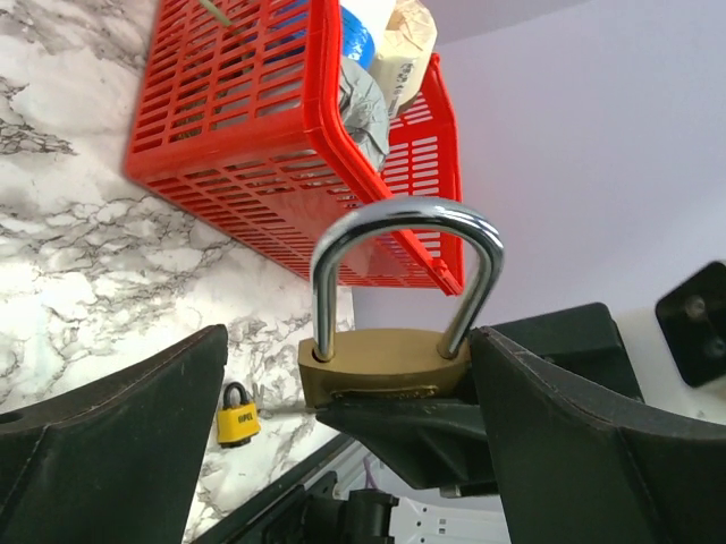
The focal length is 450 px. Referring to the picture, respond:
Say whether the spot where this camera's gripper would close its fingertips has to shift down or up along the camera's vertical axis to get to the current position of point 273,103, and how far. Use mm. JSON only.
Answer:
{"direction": "up", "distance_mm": 146}

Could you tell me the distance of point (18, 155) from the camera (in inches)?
13.04

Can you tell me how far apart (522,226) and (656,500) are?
0.795 meters

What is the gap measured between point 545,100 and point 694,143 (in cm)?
24.6

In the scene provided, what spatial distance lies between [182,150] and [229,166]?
0.041m

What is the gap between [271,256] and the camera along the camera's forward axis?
0.601 m

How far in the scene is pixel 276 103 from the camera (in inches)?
12.77

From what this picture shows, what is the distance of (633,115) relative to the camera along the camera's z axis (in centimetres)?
73.6

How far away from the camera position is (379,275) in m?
0.624

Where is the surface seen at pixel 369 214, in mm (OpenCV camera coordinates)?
(1, -13, 95)

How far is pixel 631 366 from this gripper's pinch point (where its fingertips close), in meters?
0.121

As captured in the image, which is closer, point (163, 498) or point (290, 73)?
point (163, 498)

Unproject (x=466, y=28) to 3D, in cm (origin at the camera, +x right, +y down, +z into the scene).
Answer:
(18.8, -46.5, 82.3)

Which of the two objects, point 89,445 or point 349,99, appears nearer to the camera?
point 89,445

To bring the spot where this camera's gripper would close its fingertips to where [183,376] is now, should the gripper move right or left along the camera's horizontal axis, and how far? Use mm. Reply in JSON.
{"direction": "left", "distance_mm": 41}

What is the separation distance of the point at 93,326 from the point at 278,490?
1.142 feet

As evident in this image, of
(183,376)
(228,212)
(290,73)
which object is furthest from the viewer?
(228,212)

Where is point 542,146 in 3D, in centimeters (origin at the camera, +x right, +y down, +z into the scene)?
(31.7, -23.5, 79.3)

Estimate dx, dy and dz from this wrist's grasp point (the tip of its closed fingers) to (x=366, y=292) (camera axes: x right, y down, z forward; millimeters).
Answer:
(8, 13, 766)

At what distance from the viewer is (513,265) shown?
2.651 feet

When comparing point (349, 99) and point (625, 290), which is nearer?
point (349, 99)

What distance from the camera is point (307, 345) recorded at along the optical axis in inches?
5.76

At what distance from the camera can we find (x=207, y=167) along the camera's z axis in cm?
36.9

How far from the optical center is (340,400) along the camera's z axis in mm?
157

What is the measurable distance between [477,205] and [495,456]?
0.759 metres

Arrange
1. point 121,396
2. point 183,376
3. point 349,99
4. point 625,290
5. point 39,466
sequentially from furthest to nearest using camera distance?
point 625,290, point 349,99, point 183,376, point 121,396, point 39,466

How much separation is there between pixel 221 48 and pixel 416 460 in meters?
0.367
